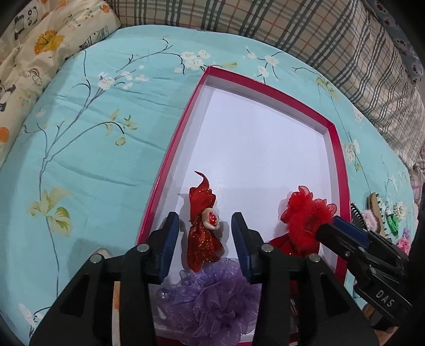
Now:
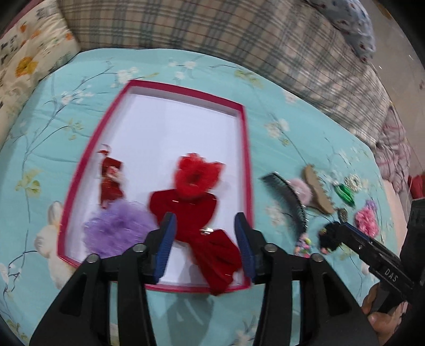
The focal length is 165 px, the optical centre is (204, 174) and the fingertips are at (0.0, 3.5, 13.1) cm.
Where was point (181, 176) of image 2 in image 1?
[296, 220]
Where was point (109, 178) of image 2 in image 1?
[207, 229]
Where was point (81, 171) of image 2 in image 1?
[154, 203]
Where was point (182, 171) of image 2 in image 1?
[296, 212]
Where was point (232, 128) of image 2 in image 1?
[323, 149]
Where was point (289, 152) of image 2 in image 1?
[360, 179]
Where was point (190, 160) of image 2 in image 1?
[302, 198]
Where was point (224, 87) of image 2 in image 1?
[309, 97]
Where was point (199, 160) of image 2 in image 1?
[310, 196]
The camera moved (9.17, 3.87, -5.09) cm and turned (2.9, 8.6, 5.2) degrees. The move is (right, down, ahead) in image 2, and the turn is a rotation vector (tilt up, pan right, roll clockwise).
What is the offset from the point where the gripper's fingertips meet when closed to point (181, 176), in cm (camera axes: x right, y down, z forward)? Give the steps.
In image 1: (296, 220)
Lens distortion: too large to triangulate
Estimated depth ≈ 17.9 cm
Right of the camera ≈ -2.6 cm
Down from the camera ≈ 0.1 cm
From the fingertips = (right, down, depth) − fingertips = (-2.6, 0.1, 17.9) − (0.0, 3.5, 13.1) = (-2.6, -3.4, 4.8) cm
Between the fingers? no
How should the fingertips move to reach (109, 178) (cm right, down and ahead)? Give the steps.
In image 1: (207, 229)
Lens distortion: too large to triangulate
Estimated depth ≈ 15.8 cm
Right of the camera ≈ -10.4 cm
Down from the camera ≈ 0.5 cm
From the fingertips = (right, down, depth) − fingertips = (-10.4, 0.5, 15.8) − (0.0, 3.5, 13.1) = (-10.4, -3.0, 2.7) cm
Between the fingers? no
